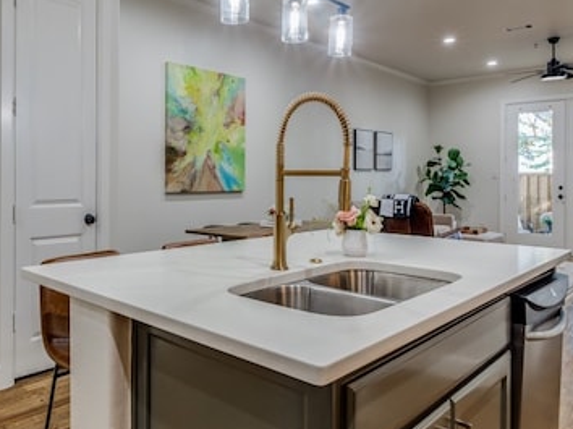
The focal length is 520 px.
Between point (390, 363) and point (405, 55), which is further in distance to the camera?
point (405, 55)

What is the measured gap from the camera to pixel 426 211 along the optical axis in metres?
4.81

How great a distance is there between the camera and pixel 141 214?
4.34 m

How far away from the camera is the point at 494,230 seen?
897cm

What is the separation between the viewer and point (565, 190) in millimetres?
8382

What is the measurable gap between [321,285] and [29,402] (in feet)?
5.65

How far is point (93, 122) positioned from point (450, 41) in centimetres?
500

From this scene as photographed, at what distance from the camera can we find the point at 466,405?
1.41 meters

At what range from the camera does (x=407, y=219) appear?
4.80 metres

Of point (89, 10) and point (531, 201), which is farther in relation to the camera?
point (531, 201)

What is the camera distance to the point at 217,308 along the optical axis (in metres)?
1.17

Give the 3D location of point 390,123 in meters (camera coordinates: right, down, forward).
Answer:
(1.53, -1.39, 8.23)

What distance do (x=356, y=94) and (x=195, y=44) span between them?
3119 millimetres

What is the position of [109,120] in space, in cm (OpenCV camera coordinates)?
(-108, -57, 302)

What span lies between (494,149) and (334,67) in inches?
136

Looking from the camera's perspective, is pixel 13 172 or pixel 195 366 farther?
pixel 13 172

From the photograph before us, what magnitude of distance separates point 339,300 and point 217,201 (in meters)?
3.58

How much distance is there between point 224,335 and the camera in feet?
3.24

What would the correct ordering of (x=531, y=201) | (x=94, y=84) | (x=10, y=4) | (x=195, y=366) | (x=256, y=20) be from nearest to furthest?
1. (x=195, y=366)
2. (x=10, y=4)
3. (x=94, y=84)
4. (x=256, y=20)
5. (x=531, y=201)

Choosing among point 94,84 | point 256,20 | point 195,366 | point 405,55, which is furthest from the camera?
point 405,55

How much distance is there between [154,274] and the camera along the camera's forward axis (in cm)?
151

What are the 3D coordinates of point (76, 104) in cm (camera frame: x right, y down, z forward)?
(-122, -64, 286)

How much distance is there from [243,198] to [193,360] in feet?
14.1
